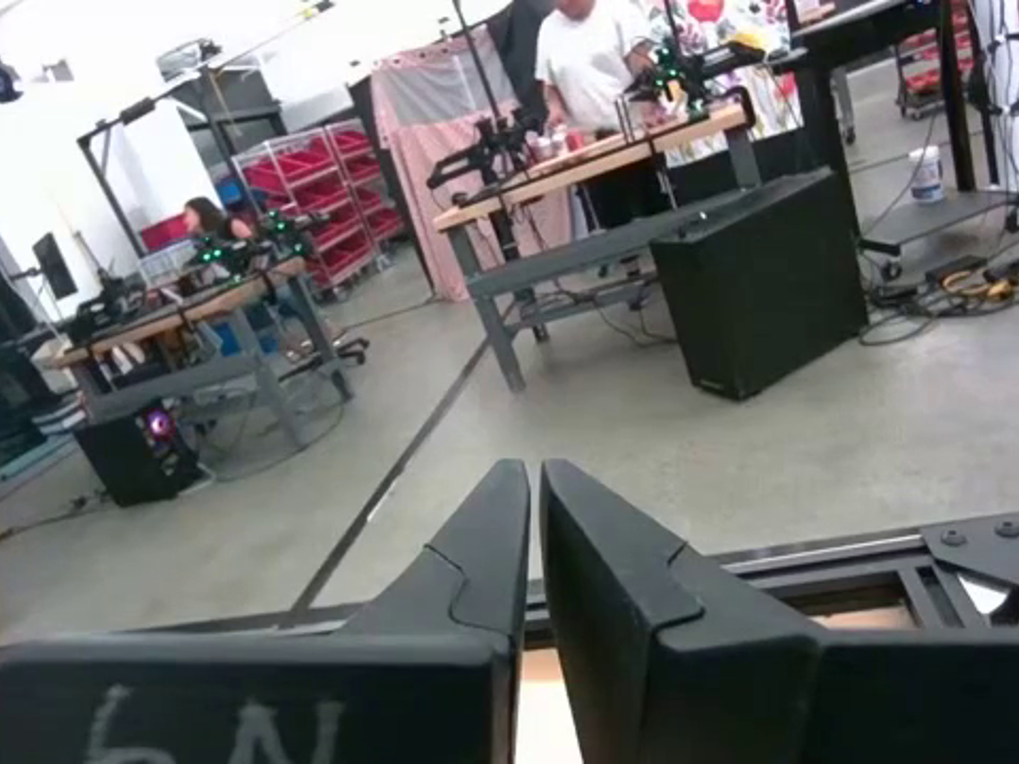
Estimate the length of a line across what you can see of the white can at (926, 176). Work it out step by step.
Real span ≈ 24.5 cm
Edge pixels: (924, 147), (928, 202)
Span in the image = √((928 - 924)² + (202 - 147)²) = 55 px
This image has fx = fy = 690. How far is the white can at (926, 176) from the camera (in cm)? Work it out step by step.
Depth = focal length × real span / span in the image = 690 × 24.5 / 55 = 307.4 cm
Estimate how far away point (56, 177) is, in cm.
422.8
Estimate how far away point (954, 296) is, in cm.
246.7
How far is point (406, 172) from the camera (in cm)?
394.3
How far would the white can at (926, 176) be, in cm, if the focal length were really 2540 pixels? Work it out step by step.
Depth = focal length × real span / span in the image = 2540 × 24.5 / 55 = 1131.5 cm
